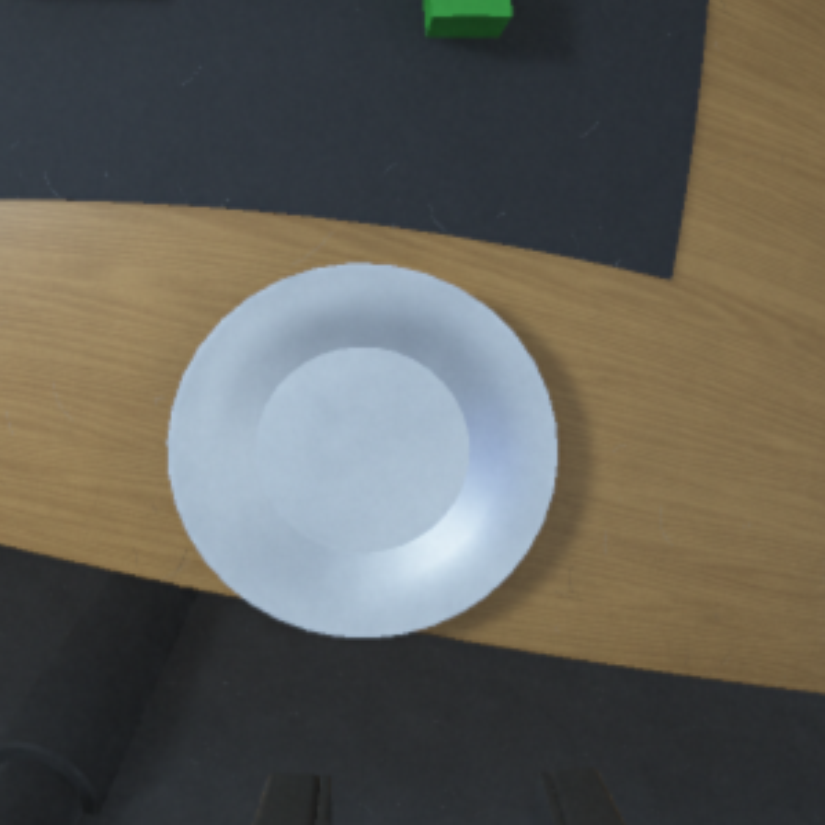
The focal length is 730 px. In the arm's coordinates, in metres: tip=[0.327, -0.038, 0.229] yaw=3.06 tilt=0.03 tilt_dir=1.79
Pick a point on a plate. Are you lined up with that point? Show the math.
Plate: pixel (362, 451)
Spot straight below the gripper: (394, 435)
Offset right in the image ≈ -0.016 m
Offset up in the image ≈ -0.008 m
Image right, in the arm's axes = (cos(yaw), sin(yaw)) = (cos(3.06), sin(3.06)) = (-0.997, 0.082)
Image up, in the arm's axes = (-sin(yaw), cos(yaw)) = (-0.082, -0.997)
Move = offset right × image right + offset up × image up = -0.016 × (-0.997, 0.082) + (-0.008) × (-0.082, -0.997) = (0.017, 0.007) m
New position = tip + move = (0.327, -0.038) + (0.017, 0.007) = (0.344, -0.031) m
Length of the move = √(0.017² + 0.007²) = 0.018 m
Lined up (within 0.02 m)? 0.018 < 0.02, so yes
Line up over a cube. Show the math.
Cube: pixel (464, 6)
Spot straight below the gripper: (394, 435)
Offset right in the image ≈ 0.030 m
Offset up in the image ≈ 0.205 m
Image right, in the arm's axes = (cos(yaw), sin(yaw)) = (cos(3.06), sin(3.06)) = (-0.997, 0.082)
Image up, in the arm's axes = (-sin(yaw), cos(yaw)) = (-0.082, -0.997)
Move = offset right × image right + offset up × image up = 0.030 × (-0.997, 0.082) + 0.205 × (-0.082, -0.997) = (-0.047, -0.202) m
New position = tip + move = (0.327, -0.038) + (-0.047, -0.202) = (0.280, -0.240) m
Length of the move = √((-0.047)² + (-0.202)²) = 0.207 m
Lined up before moving (within 0.02 m)? 0.207 ≥ 0.02, so no
